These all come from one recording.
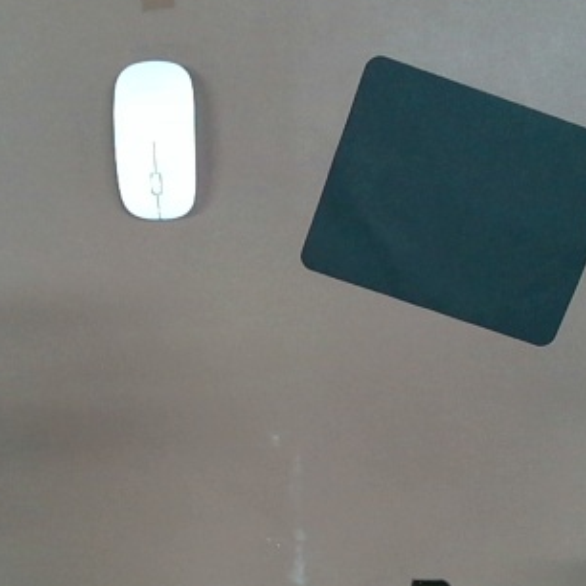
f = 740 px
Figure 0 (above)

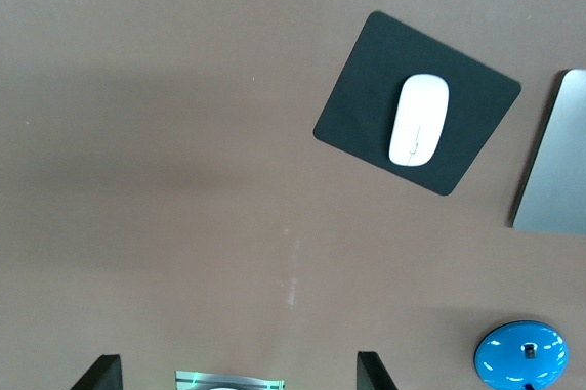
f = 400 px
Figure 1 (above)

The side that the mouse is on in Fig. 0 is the left.
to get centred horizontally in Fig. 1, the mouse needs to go left.
